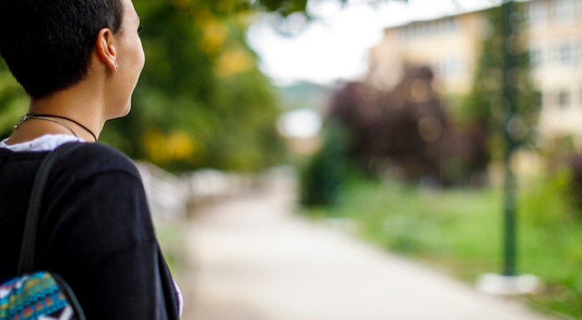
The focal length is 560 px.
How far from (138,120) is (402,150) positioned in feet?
75.1

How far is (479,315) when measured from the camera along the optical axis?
6.44 m

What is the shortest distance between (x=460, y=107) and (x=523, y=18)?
18.6m

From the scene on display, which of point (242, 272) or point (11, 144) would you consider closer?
point (11, 144)

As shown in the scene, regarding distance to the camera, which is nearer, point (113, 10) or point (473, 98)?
point (113, 10)

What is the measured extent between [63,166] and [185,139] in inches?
391

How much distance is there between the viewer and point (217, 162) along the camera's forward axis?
21.3 m

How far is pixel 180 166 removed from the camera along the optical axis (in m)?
20.1

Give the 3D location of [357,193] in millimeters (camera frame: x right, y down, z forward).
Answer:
(2593, 1287, 21473)

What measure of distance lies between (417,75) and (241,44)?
2200 centimetres

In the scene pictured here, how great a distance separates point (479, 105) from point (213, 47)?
44734 mm

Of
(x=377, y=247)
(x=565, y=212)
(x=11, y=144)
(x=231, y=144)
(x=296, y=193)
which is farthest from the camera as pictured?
(x=296, y=193)

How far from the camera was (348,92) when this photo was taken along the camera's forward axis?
30839 mm

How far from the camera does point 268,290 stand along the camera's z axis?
8117mm

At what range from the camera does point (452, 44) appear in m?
61.4

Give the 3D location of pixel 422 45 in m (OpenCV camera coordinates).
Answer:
(15.31, -13.39, 64.37)

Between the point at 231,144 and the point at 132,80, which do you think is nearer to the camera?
the point at 132,80

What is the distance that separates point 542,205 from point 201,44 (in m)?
5.94

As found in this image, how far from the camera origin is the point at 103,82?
1.17 metres

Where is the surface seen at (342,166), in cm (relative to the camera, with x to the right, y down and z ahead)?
(214, 29, 2312)

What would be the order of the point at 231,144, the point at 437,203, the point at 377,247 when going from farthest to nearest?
the point at 231,144, the point at 437,203, the point at 377,247

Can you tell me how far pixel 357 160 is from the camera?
31.0 m

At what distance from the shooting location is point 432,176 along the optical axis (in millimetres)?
38545
